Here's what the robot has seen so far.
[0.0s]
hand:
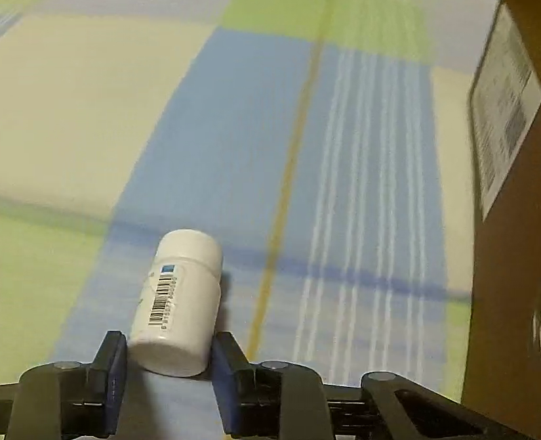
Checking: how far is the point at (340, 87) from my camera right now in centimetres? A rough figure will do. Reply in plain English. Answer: Close to 28 cm.
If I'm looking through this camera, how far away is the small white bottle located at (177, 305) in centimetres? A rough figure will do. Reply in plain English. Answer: It's 14 cm away.
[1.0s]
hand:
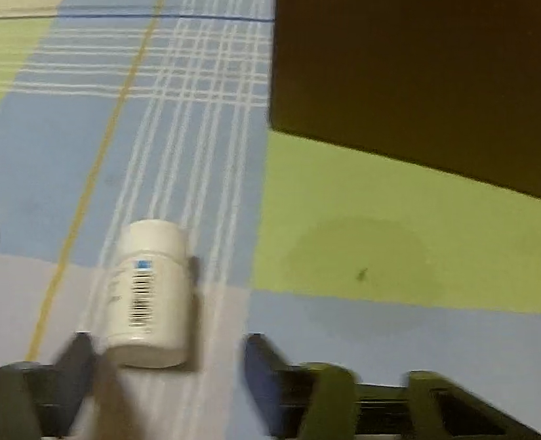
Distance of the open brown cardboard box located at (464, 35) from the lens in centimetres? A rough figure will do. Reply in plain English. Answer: Somewhere near 16 cm.
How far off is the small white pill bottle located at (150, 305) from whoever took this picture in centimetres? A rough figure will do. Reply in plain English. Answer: Looks like 14 cm.
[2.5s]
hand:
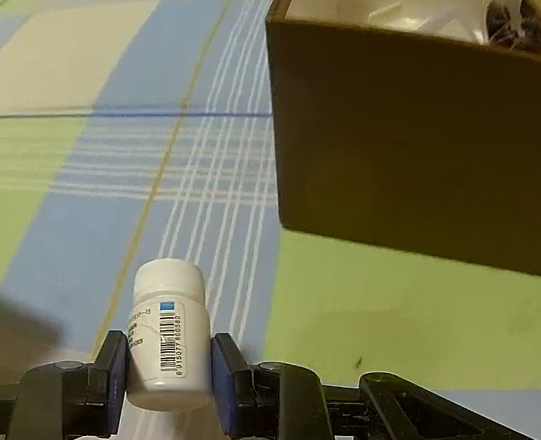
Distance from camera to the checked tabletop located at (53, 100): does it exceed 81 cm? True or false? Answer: false
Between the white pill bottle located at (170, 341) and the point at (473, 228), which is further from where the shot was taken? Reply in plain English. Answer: The point at (473, 228) is more distant.
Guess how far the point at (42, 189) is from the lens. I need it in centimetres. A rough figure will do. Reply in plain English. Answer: Maybe 28 cm.
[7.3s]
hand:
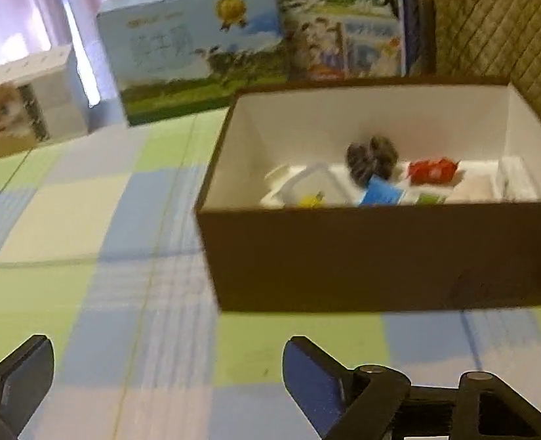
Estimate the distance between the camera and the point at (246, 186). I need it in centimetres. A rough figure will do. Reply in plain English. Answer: The point at (246, 186) sits about 56 cm away.
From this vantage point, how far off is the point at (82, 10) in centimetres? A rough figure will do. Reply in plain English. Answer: Roughly 153 cm from the viewpoint.
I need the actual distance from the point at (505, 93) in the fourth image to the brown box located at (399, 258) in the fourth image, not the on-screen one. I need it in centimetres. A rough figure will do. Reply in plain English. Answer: Looks like 30 cm.
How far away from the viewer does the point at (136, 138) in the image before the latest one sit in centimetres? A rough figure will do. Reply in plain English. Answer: The point at (136, 138) in the image before the latest one sits about 31 cm away.
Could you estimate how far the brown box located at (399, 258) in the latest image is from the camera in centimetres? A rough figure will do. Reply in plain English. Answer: Around 39 cm.
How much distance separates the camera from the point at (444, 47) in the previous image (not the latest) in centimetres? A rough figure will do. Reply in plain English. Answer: 16 cm or so.
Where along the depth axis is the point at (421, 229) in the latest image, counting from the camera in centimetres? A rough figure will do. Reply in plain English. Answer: 37 cm.
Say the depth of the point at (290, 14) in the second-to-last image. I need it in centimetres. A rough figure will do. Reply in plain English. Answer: The depth is 19 cm.
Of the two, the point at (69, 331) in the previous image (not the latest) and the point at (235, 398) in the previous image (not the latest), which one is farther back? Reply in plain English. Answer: The point at (69, 331) in the previous image (not the latest), it's more distant.
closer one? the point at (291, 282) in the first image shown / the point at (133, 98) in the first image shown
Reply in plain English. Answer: The point at (291, 282) in the first image shown is the nearer one.
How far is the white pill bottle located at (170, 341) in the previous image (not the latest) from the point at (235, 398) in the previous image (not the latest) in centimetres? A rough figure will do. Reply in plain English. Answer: Around 4 cm, point to point.
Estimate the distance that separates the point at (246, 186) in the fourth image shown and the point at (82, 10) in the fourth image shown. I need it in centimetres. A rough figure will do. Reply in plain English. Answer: roughly 134 cm
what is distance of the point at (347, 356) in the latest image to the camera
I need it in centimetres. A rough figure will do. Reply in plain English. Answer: Roughly 40 cm.
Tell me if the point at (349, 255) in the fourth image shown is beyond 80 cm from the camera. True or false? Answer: false
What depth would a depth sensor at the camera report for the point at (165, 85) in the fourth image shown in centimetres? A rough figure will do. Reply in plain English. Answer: 75 cm.
